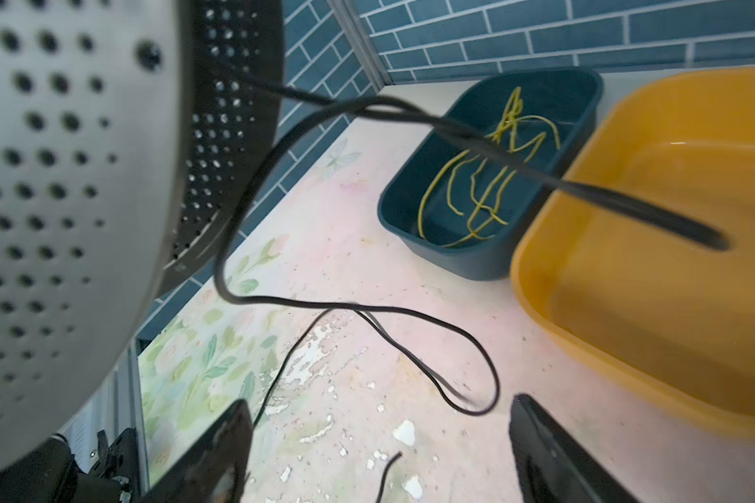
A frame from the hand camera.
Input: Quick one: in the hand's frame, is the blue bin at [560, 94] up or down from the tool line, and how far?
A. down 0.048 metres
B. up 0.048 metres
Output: B. up 0.048 metres
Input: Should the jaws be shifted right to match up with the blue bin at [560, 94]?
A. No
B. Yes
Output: B. Yes
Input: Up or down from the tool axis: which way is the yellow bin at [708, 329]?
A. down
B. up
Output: A. down
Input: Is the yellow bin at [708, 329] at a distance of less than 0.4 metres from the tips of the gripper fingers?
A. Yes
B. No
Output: A. Yes
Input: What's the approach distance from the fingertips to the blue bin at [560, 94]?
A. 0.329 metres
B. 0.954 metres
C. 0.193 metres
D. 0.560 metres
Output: A. 0.329 metres
